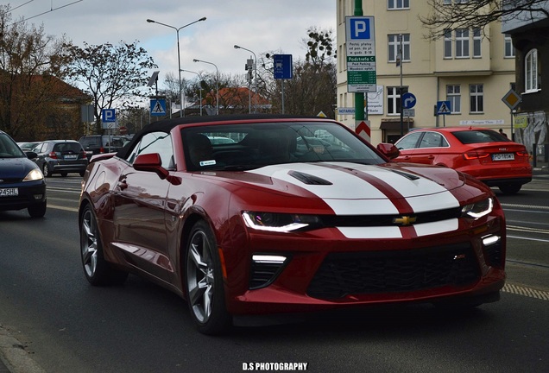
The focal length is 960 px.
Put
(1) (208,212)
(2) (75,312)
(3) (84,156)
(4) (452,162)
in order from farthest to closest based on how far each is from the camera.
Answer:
(3) (84,156)
(4) (452,162)
(2) (75,312)
(1) (208,212)

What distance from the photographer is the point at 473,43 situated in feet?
207

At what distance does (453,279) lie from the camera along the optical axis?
555 cm

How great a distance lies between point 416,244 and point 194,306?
1.51 m

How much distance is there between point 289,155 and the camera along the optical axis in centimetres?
673

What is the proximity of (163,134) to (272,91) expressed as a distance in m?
66.5

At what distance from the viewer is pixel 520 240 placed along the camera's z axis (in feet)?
36.3

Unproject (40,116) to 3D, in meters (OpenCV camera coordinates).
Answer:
(-17.45, -5.17, 71.38)

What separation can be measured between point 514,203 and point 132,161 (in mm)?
10857

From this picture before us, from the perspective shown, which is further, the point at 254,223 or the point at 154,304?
the point at 154,304

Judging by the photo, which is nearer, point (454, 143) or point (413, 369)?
point (413, 369)

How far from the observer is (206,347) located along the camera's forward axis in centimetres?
548

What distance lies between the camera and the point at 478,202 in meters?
5.77

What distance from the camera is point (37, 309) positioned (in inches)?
282

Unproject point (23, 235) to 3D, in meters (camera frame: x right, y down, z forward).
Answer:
(-3.49, 0.68, 13.36)

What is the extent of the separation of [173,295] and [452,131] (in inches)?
509

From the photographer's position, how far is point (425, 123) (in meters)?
64.2

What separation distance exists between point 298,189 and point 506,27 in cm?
3687

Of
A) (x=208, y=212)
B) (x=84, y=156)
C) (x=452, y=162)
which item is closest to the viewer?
(x=208, y=212)

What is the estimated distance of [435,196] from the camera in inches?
221

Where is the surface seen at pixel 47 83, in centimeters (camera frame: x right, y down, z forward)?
(-1639, -746, 6931)

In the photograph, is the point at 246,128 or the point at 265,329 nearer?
the point at 265,329

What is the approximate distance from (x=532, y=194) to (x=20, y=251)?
11.8 meters
